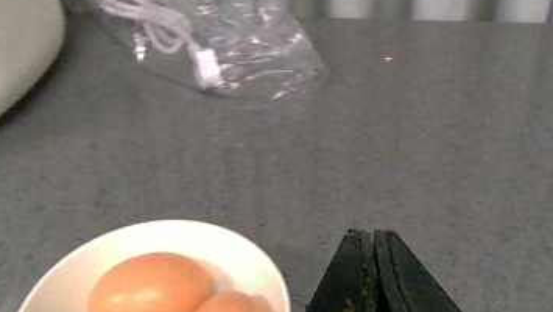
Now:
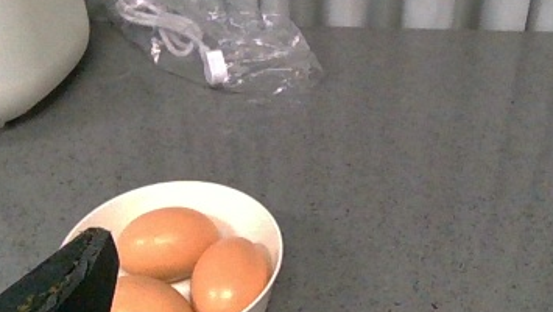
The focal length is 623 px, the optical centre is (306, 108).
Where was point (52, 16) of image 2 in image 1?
[18, 13]
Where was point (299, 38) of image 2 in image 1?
[301, 34]
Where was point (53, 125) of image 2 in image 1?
[22, 138]
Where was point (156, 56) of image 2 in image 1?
[140, 55]
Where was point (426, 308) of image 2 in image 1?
out of view
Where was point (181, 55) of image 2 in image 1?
[168, 52]
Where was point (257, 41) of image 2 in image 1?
[253, 39]
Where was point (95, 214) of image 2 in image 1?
[63, 265]
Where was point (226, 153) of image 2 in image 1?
[219, 172]
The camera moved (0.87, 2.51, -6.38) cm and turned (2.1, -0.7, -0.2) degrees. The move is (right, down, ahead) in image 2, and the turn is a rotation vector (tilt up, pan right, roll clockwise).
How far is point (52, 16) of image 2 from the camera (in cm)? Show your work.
Same point in image 1: (18, 13)
Lens distortion: small
Without the rotation = (18, 13) rotated by (-2.1, 0.7, 0.2) degrees = (29, 36)
Shift in x = 29 - 52 = -23 px
Pixels from centre = 29 - 306 = -277 px
Depth = (focal length · move right - pixels from centre · move ahead) / shift = (623 · 0.87 - (-277) · (-6.38)) / (-23) = (542.01 - 1767.26) / (-23) = -1225.25 / (-23) = 53.3 cm
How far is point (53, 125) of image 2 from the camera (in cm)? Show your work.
Same point in image 1: (22, 138)
Lens distortion: small
Without the rotation = (22, 138) rotated by (-2.1, 0.7, 0.2) degrees = (30, 160)
Shift in y = 160 - 125 = 35 px
Pixels from centre = 160 - 108 = 52 px
Depth = (focal length · move down - pixels from centre · move ahead) / shift = (623 · 2.51 - 52 · (-6.38)) / 35 = (1563.73 - (-331.76)) / 35 = 1895.49 / 35 = 54.2 cm
